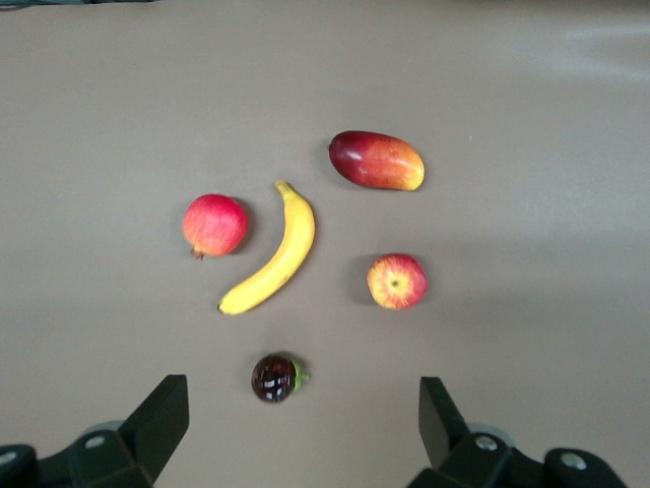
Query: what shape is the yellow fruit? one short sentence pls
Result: It's long and curved, like a crescent.
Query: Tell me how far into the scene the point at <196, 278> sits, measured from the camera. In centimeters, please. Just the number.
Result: 54.9
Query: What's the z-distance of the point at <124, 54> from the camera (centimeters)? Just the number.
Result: 53.4
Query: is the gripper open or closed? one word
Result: Open
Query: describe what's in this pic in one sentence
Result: A black two-fingered gripper faces a plain grey surface with a banana, a red and yellow mango, an apple, a pomegranate and a small dark eggplant spread out on it.
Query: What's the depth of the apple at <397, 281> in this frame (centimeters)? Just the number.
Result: 47.1
